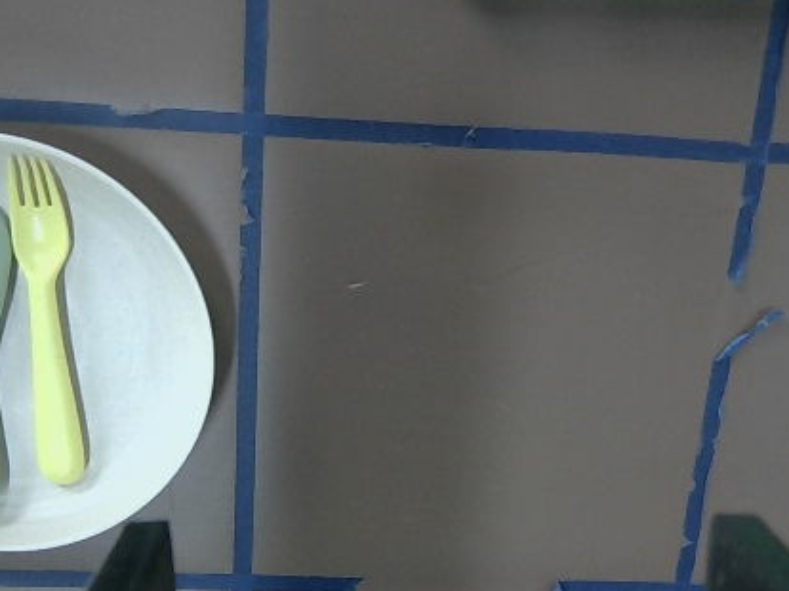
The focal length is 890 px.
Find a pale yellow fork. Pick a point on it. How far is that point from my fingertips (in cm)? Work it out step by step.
Where the fingertips would meet: at (438, 541), depth ≈ 15.9 cm
Pale yellow fork: at (48, 328), depth ≈ 41.5 cm
Forward = object depth − fingertip depth = 41.5 − 15.9 = 25.6 cm
Right of the fingertips ≈ -16.3 cm
Down from the fingertips ≈ -3.7 cm
Distance = √(forward² + right² + down²) = √(25.6² + (-16.3)² + (-3.7)²) = 30.6 cm
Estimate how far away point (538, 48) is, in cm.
40.3
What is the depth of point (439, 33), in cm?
39.8
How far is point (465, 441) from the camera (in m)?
0.453
